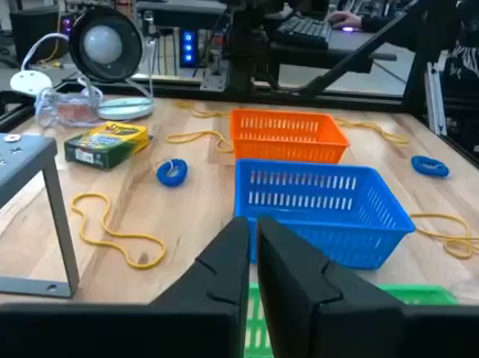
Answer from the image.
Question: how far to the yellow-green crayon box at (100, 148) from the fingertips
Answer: 39.4 centimetres

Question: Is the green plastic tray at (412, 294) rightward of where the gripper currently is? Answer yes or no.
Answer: Yes

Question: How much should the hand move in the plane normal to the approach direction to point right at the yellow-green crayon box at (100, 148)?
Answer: Left by 16.7 centimetres, down by 8.0 centimetres

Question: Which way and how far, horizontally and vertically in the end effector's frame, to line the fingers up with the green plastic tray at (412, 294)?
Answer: Right by 11.9 centimetres, down by 10.8 centimetres

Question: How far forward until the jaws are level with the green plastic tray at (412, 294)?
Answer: 10.0 centimetres

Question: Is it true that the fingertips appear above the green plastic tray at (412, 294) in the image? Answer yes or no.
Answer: Yes

